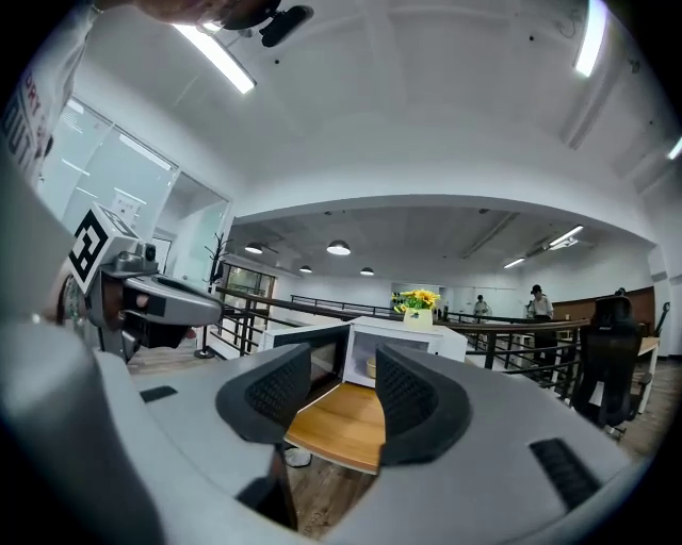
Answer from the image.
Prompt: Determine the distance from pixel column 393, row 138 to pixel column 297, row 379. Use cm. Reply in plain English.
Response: Pixel column 393, row 138 and pixel column 297, row 379 are 254.2 cm apart.

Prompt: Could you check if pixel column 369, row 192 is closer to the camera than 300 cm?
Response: yes

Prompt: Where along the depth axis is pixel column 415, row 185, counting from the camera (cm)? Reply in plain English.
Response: The range from the camera to pixel column 415, row 185 is 153.2 cm.

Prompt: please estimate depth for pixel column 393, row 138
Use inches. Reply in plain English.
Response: Pixel column 393, row 138 has a depth from the camera of 68.0 in.

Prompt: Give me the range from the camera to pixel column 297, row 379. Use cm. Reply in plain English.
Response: In this image, the depth of pixel column 297, row 379 is roughly 8.0 cm.

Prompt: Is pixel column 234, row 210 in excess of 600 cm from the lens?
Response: no

